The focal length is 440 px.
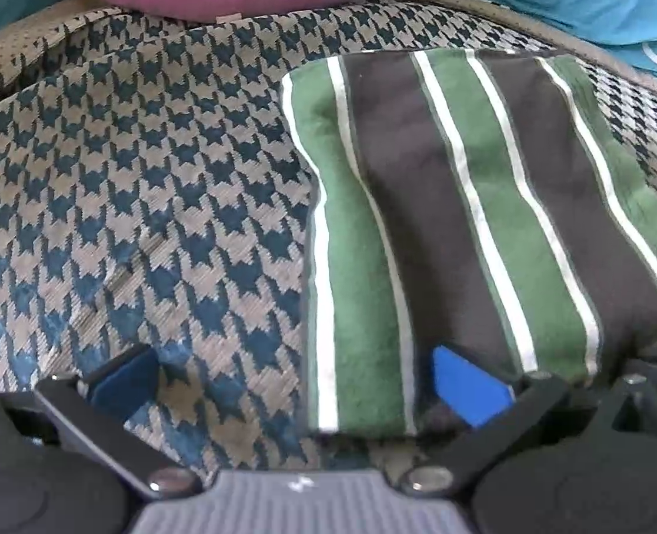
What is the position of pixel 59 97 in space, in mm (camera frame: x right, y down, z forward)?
(-167, -105, 224)

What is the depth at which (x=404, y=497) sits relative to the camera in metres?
0.061

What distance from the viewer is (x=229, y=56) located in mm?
266

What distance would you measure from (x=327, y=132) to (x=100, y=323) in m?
0.127

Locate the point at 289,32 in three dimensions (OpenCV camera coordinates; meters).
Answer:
(-0.026, -0.168, 0.284)

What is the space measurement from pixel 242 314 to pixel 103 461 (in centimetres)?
10.3

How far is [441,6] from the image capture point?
1.229 feet

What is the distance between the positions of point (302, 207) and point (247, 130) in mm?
66

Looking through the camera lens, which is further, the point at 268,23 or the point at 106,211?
the point at 268,23

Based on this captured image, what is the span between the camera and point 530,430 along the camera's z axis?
76mm

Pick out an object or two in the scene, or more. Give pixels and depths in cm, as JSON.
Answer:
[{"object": "folded striped garment", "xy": [479, 219], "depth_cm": 17.5}, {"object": "houndstooth bed cover", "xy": [103, 219], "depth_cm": 18.3}]

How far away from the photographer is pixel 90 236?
17.7cm

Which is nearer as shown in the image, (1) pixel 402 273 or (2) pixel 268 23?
(1) pixel 402 273

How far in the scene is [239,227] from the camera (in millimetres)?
189

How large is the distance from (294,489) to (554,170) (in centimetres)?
18.5

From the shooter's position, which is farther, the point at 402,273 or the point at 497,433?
the point at 402,273

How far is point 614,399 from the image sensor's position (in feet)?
0.261

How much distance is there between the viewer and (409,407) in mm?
140
